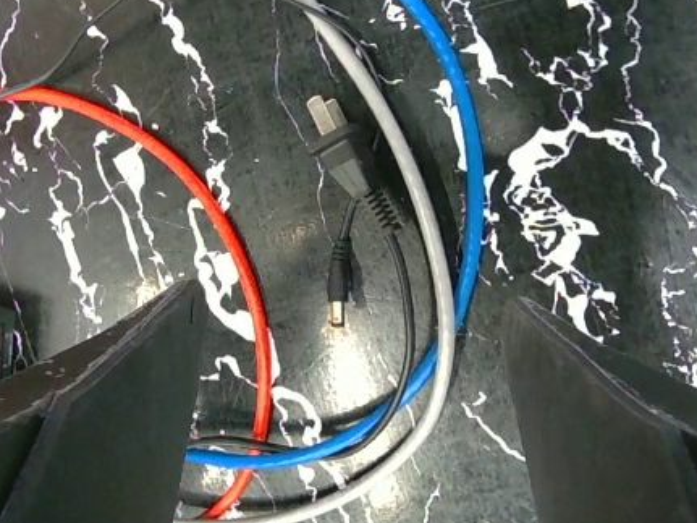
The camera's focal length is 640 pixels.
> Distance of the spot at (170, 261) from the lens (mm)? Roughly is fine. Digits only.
283
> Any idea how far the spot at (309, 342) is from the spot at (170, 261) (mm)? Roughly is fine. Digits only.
73
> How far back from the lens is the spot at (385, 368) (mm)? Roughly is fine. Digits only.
263
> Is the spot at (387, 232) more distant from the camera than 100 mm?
Yes
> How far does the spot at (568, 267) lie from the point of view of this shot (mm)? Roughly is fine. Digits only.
233
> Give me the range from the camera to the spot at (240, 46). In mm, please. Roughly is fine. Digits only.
253
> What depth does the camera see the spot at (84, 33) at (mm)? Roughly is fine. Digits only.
274
